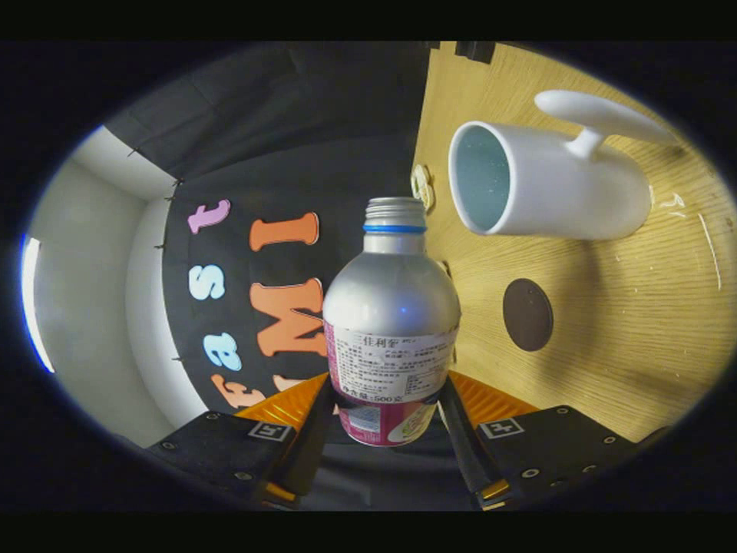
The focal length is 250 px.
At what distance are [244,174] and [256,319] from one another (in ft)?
2.19

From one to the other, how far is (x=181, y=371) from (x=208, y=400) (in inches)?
8.45

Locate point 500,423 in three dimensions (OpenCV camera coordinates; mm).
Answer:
(46, 59, 64)

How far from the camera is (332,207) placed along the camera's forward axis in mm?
867

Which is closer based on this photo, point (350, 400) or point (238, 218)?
point (350, 400)

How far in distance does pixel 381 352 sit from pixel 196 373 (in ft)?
4.01

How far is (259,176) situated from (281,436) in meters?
1.02

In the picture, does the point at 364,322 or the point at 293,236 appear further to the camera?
the point at 293,236

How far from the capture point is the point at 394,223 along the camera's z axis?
97mm

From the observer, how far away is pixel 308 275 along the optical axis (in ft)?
2.88

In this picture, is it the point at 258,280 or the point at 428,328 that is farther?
the point at 258,280

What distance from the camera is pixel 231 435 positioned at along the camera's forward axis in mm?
61

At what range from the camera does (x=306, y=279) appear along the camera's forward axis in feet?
2.88

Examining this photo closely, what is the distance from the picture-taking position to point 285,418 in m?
0.08

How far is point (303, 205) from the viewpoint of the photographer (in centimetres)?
86.9

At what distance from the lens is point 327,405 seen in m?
0.11

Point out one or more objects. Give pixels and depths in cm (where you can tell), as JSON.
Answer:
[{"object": "black booth cloth", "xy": [281, 153], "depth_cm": 84.2}, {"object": "wooden table", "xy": [649, 322]}, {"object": "white cup", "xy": [556, 189]}, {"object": "dark round coaster", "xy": [527, 314]}, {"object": "pale wall", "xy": [96, 276]}, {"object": "silver bottle", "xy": [390, 315], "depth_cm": 9.0}]

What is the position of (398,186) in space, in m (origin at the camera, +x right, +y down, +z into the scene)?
(0.104, -0.366, 0.831)
